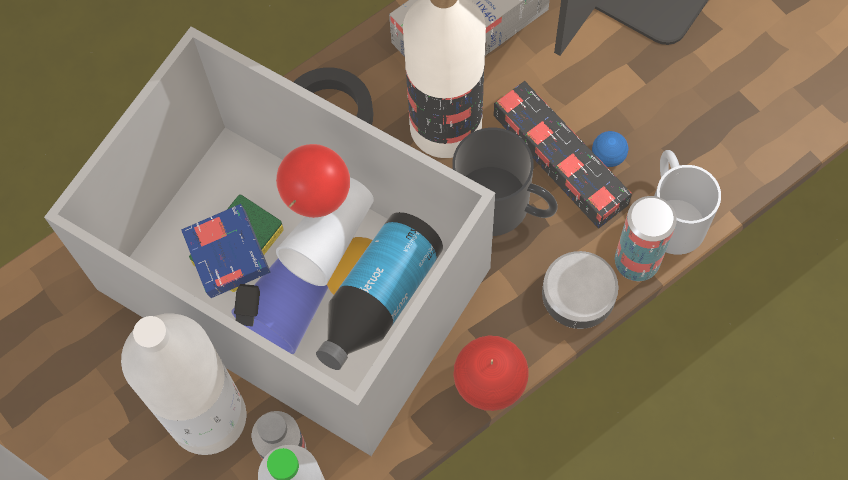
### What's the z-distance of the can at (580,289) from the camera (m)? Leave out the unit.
1.5

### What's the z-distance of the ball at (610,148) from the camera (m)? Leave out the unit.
1.6

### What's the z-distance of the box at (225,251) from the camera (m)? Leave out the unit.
1.5

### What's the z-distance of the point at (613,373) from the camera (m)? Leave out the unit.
2.2

